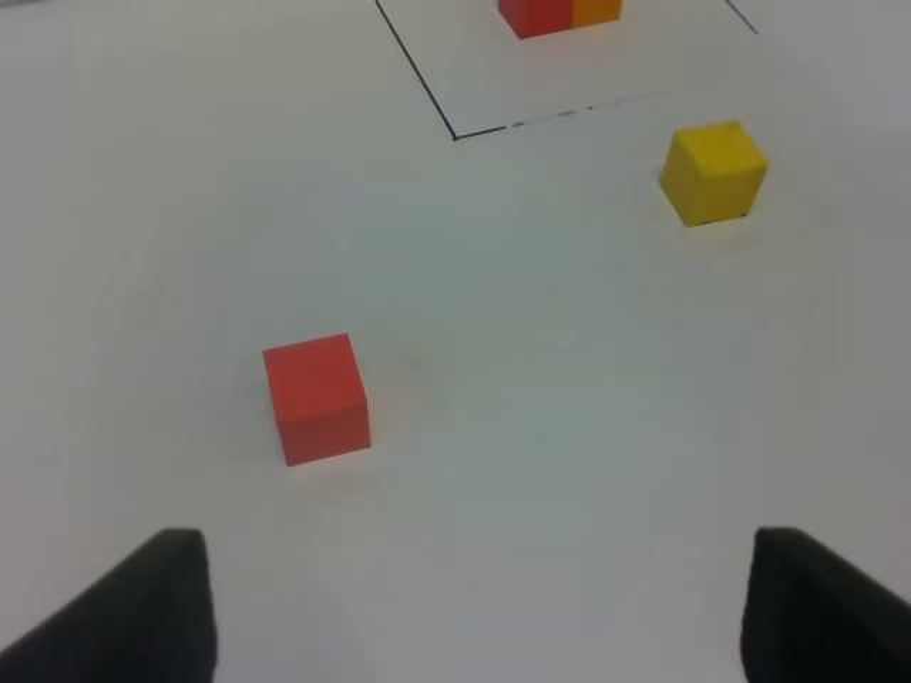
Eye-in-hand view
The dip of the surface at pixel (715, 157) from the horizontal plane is 5 deg.
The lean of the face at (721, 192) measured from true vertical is 7 deg.
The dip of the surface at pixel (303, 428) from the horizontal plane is 87 deg.
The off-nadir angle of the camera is 37 deg.
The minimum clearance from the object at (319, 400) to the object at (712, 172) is 217mm.
